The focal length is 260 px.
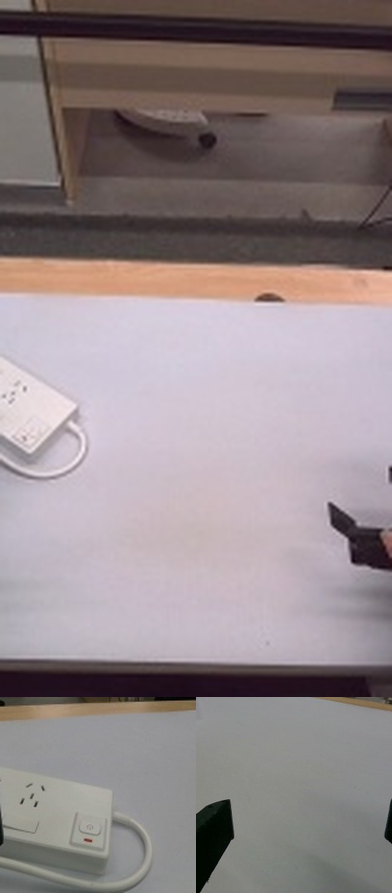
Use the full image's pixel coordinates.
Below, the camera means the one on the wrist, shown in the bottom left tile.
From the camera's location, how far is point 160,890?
22.6 centimetres

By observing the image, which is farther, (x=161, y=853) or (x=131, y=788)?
(x=131, y=788)

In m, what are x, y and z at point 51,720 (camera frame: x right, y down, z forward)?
(-0.076, -0.122, 0.421)

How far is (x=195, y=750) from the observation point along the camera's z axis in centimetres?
43.2

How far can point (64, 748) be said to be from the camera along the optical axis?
1.196 feet

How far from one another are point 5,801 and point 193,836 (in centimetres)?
19.2

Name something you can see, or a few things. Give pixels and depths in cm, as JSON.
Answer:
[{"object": "white power strip", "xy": [13, 812], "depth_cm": 22.6}, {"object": "switch", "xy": [88, 829], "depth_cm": 22.5}]

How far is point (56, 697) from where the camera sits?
2.18 metres

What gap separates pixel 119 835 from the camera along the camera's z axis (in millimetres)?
263

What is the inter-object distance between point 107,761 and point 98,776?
0.126 feet

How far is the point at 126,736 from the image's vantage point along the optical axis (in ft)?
1.39

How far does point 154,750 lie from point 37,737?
0.582 ft

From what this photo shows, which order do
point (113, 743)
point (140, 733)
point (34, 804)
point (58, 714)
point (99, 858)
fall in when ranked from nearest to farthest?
point (99, 858) → point (34, 804) → point (113, 743) → point (140, 733) → point (58, 714)

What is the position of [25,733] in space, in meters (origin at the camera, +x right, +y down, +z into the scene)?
(-0.105, -0.089, 0.375)

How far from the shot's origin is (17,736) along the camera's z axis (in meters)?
0.36

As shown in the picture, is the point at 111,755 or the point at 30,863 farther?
the point at 111,755

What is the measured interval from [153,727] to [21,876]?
1.173 feet

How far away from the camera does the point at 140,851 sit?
9.91 inches
